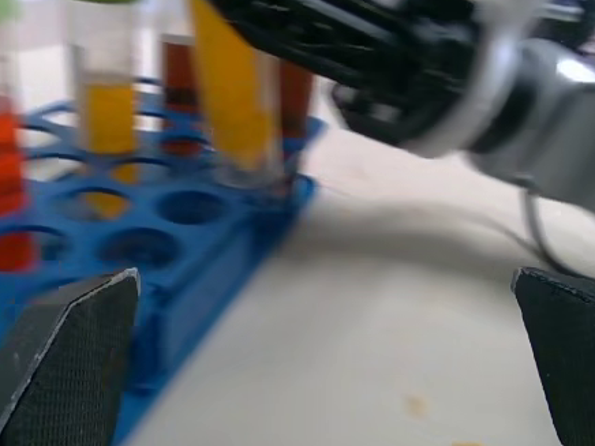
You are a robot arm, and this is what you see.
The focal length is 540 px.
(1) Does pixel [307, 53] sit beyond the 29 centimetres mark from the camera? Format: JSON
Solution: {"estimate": false}
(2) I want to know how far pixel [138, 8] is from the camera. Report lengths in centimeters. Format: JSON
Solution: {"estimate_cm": 22.6}
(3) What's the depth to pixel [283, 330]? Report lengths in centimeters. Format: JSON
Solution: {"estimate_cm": 21.9}
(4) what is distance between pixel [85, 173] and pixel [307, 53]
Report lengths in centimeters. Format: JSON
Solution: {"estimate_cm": 10.5}
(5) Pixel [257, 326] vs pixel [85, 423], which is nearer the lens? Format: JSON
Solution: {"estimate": "pixel [85, 423]"}
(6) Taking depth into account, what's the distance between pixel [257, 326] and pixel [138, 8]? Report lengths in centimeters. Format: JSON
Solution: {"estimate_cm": 14.2}
